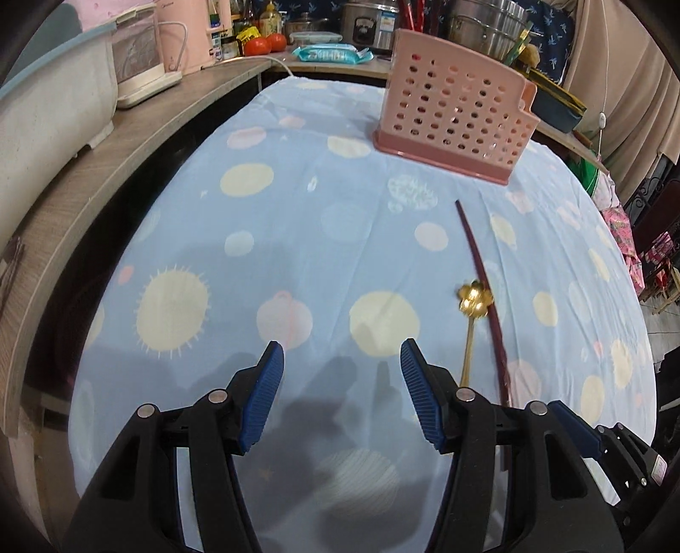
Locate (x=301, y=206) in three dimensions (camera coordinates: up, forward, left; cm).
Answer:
(5.7, 21.0, 3.2)

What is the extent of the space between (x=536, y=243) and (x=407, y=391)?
21.6 centimetres

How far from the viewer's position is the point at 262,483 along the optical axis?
105 mm

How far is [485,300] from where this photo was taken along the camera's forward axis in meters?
0.17

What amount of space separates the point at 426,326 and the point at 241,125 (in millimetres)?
316

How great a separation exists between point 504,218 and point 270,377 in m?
0.26

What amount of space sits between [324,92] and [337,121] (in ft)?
0.46

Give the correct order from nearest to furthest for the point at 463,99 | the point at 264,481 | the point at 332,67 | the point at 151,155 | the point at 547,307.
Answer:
1. the point at 264,481
2. the point at 547,307
3. the point at 463,99
4. the point at 151,155
5. the point at 332,67

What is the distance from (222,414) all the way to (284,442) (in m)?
0.07

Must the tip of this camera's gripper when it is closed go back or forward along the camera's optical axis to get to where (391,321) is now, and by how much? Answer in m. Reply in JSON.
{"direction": "forward", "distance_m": 0.035}

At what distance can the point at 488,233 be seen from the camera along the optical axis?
21.9cm

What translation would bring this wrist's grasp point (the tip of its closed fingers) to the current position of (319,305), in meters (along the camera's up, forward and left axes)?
(0.016, 0.035, 0.013)

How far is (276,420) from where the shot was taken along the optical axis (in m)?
0.13

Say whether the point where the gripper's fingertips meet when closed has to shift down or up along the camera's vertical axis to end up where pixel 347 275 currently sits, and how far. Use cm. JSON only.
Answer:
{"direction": "up", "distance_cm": 3.5}

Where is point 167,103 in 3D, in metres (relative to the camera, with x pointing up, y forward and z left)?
(0.266, 0.270, 0.268)

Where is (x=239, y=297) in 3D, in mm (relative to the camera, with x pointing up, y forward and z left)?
(-14, 163, 66)

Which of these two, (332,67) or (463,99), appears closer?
(463,99)

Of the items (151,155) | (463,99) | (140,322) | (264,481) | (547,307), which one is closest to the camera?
(264,481)

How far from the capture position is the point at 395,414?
13.3 cm

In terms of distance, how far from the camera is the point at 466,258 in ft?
0.65

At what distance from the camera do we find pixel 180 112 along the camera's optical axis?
23.9cm

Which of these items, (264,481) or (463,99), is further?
(463,99)

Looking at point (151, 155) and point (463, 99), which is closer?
point (463, 99)

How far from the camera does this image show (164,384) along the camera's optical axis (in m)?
0.13

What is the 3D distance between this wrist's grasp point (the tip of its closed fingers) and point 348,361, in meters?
0.02

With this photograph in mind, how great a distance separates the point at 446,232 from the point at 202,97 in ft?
1.21

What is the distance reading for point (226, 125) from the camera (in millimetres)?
288
